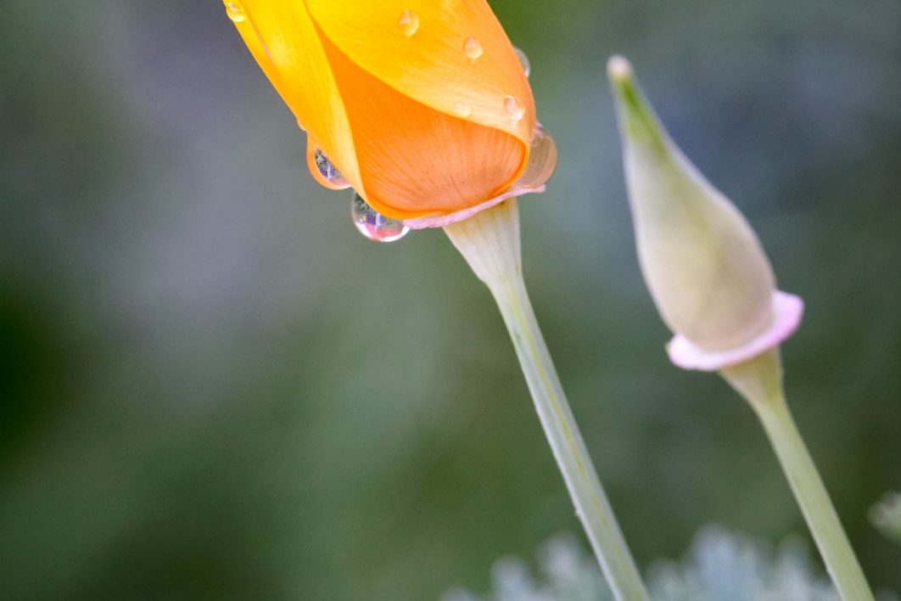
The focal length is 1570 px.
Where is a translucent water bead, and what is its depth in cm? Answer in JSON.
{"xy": [539, 160], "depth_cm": 11.8}
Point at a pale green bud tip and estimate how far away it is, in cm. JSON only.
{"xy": [694, 245], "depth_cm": 10.0}
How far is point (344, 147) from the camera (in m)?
0.109
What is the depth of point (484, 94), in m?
0.108
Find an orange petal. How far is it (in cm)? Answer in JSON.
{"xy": [421, 149], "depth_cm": 11.0}
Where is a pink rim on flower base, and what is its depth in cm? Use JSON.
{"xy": [747, 350], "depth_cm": 10.7}
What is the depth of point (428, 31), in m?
0.106
